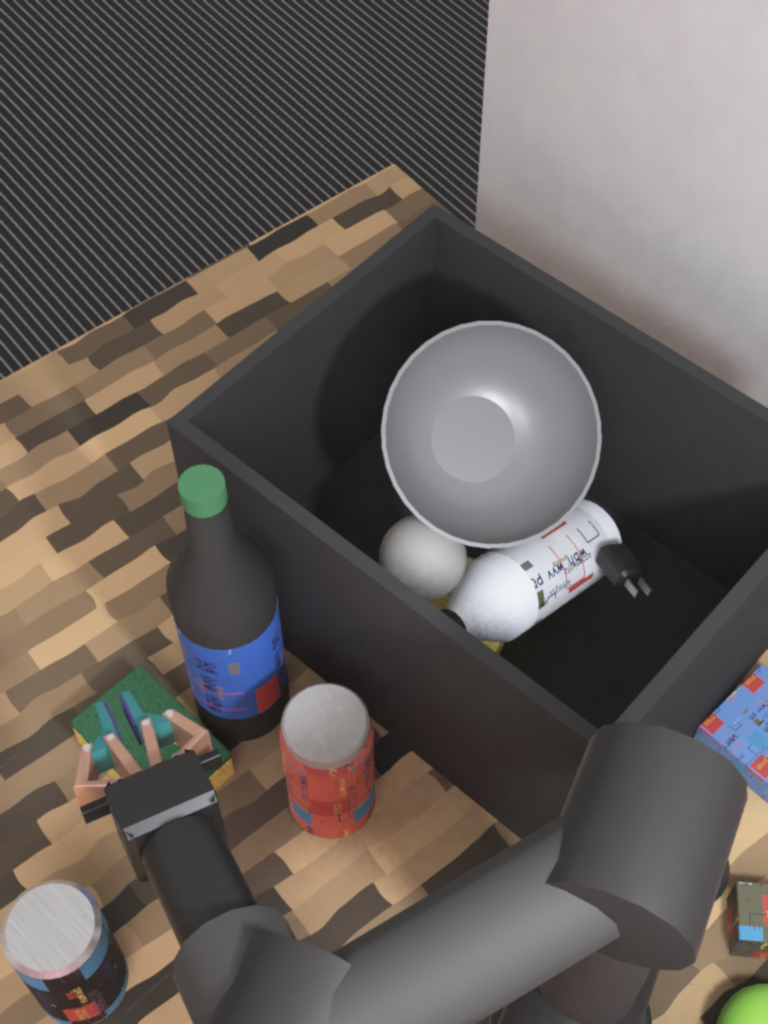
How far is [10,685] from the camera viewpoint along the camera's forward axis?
1176 millimetres

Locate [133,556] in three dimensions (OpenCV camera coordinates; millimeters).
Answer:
(-217, 39, 1245)

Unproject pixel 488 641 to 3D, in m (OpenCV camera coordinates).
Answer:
(0.083, 0.103, 1.149)

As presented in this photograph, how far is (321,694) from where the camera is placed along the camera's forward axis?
3.321 feet

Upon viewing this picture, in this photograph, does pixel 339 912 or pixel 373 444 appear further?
pixel 373 444

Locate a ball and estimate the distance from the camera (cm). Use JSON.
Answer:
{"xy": [422, 558], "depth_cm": 106.5}

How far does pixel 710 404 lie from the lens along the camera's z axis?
1077mm

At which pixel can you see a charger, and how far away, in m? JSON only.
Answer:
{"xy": [622, 568], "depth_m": 1.117}

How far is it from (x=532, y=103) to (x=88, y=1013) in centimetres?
98.6

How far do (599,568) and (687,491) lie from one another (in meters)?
0.098

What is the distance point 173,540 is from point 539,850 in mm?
624

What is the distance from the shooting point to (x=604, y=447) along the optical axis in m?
1.210

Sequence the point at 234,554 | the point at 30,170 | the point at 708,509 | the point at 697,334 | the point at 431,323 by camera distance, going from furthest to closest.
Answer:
the point at 30,170 > the point at 697,334 > the point at 431,323 > the point at 708,509 > the point at 234,554

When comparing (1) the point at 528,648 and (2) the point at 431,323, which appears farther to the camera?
(2) the point at 431,323

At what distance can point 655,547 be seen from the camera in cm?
124.3

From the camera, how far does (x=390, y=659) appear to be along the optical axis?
104.6 cm

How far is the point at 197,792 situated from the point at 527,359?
0.454m

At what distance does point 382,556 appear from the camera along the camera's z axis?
1.085 meters

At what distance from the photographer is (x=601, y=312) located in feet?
3.630
